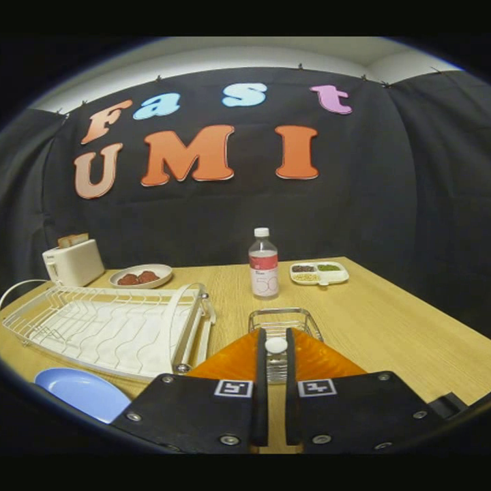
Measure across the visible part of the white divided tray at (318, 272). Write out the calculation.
Real span ≈ 16.1 cm
Edge pixels: (290, 273), (348, 273)
Apparent span = 348 - 290 = 58 px
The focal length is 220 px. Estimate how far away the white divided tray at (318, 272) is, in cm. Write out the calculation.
Depth = focal length * real span / apparent span = 220 * 16.1 / 58 = 61.1 cm
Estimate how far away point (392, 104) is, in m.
0.674
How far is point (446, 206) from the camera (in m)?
0.649
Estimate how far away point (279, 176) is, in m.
0.732
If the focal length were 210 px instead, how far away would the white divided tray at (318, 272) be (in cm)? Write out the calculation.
Depth = focal length * real span / apparent span = 210 * 16.1 / 58 = 58.3 cm
